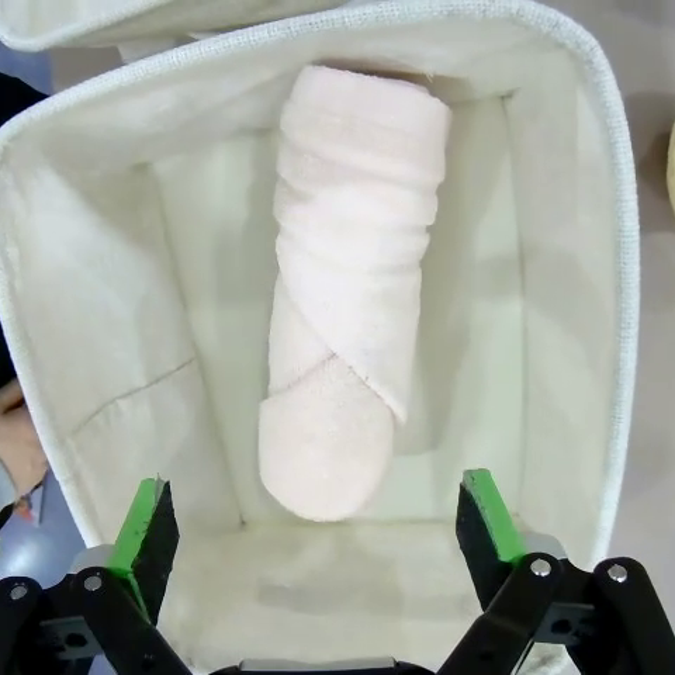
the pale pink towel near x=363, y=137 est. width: 2.5 in
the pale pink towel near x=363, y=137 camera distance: 7.3 in
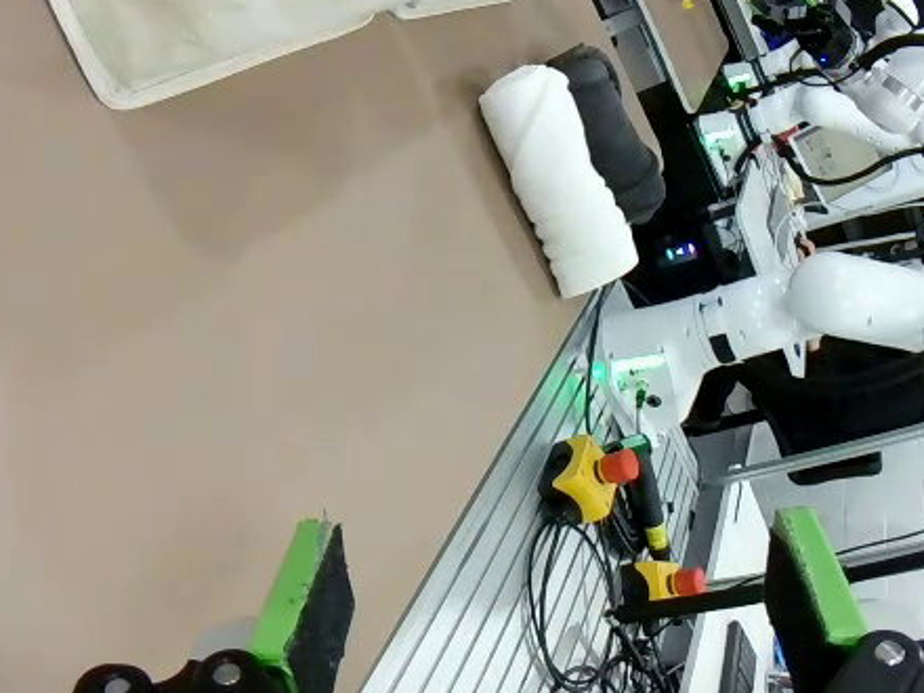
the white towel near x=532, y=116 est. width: 2.8 in
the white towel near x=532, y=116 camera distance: 25.5 in
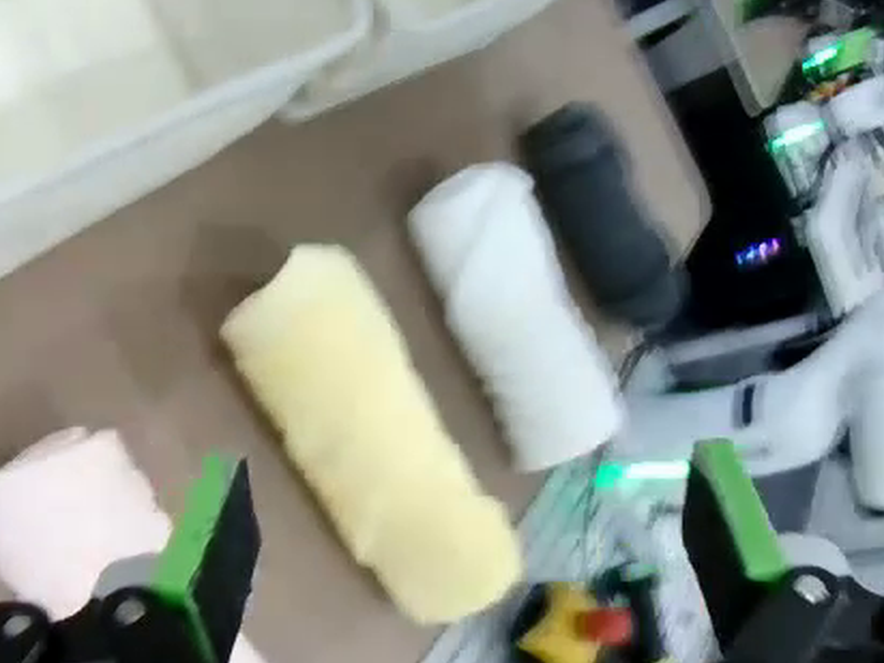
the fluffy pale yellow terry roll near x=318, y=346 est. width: 3.1 in
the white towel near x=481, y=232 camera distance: 19.6 in
